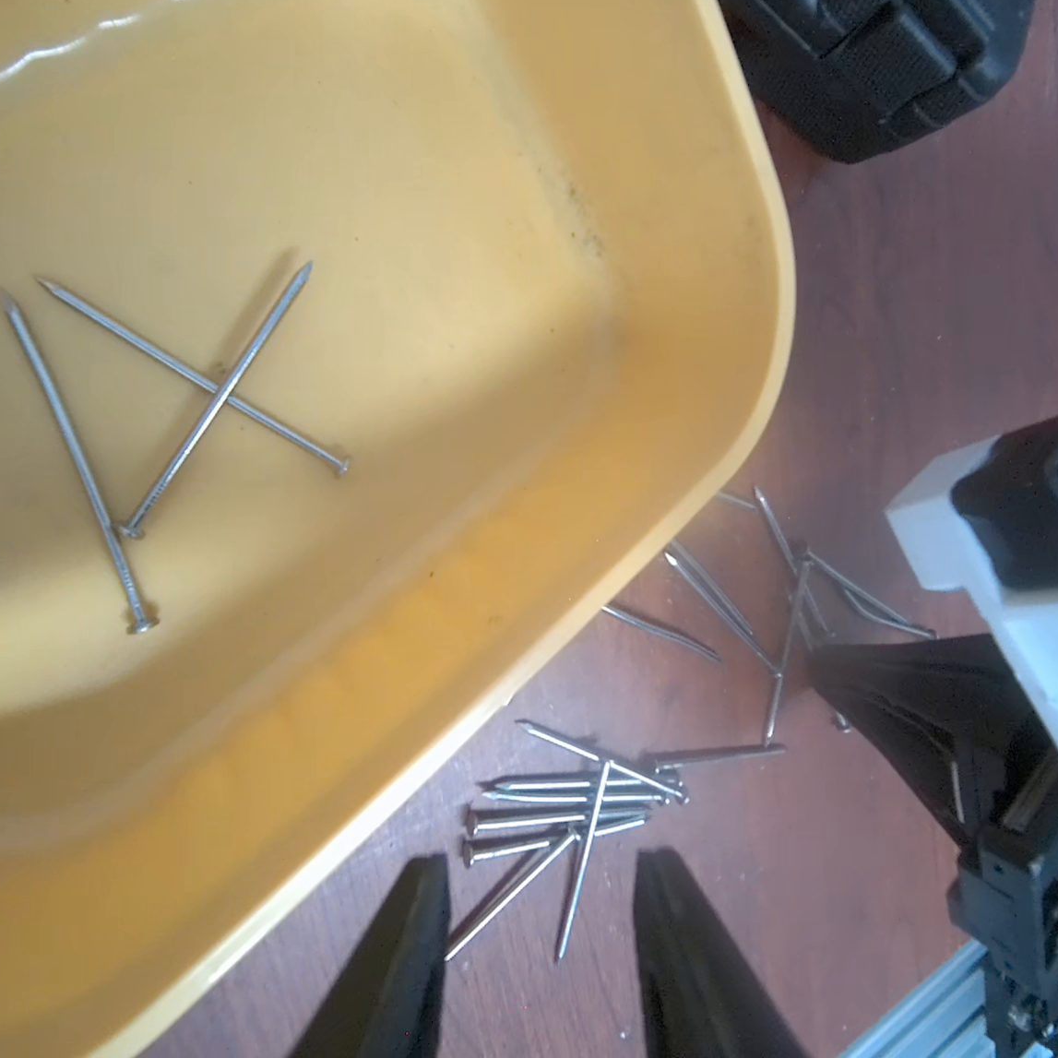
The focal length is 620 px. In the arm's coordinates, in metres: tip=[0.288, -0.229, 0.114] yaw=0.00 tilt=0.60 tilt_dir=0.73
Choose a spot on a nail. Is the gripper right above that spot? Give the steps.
Nail: pixel (219, 398)
Going straight down, the gripper lands at: (393, 680)
Offset right in the picture ≈ -0.042 m
Offset up in the picture ≈ 0.075 m
Picture right, in the arm's axes = (cos(yaw), sin(yaw)) = (cos(0.00), sin(0.00)) = (1.000, 0.000)
Picture up, in the arm's axes = (-sin(yaw), cos(yaw)) = (0.000, 1.000)
Move = offset right * picture right + offset up * picture up = -0.042 * (1.000, 0.000) + 0.075 * (0.000, 1.000) = (-0.042, 0.075) m
Goal = tip + move = (0.288, -0.229) + (-0.042, 0.075) = (0.246, -0.154) m
Length of the move = sqrt((-0.042)^2 + 0.075^2) = 0.086 m
Lined up (within 0.02 m)? 0.086 >= 0.02, so no
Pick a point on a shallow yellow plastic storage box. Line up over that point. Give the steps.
Shallow yellow plastic storage box: pixel (4, 810)
Going straight down, the gripper lands at: (393, 680)
Offset right in the picture ≈ -0.090 m
Offset up in the picture ≈ -0.015 m
Picture right, in the arm's axes = (cos(yaw), sin(yaw)) = (cos(0.00), sin(0.00)) = (1.000, 0.000)
Picture up, in the arm's axes = (-sin(yaw), cos(yaw)) = (0.000, 1.000)
Move = offset right * picture right + offset up * picture up = -0.090 * (1.000, 0.000) + (-0.015) * (0.000, 1.000) = (-0.090, -0.015) m
Goal = tip + move = (0.288, -0.229) + (-0.090, -0.015) = (0.198, -0.244) m
Length of the move = sqrt((-0.090)^2 + (-0.015)^2) = 0.091 m
Lined up already (within 0.02 m)? 0.091 >= 0.02, so no
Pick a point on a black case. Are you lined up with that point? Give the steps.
Black case: pixel (877, 41)
Going straight down, the gripper lands at: (393, 680)
Offset right in the picture ≈ 0.129 m
Offset up in the picture ≈ 0.173 m
Picture right, in the arm's axes = (cos(yaw), sin(yaw)) = (cos(0.00), sin(0.00)) = (1.000, 0.000)
Picture up, in the arm's axes = (-sin(yaw), cos(yaw)) = (0.000, 1.000)
Move = offset right * picture right + offset up * picture up = 0.129 * (1.000, 0.000) + 0.173 * (0.000, 1.000) = (0.129, 0.173) m
Goal = tip + move = (0.288, -0.229) + (0.129, 0.173) = (0.417, -0.056) m
Length of the move = sqrt(0.129^2 + 0.173^2) = 0.216 m
Lined up (within 0.02 m)? 0.216 >= 0.02, so no
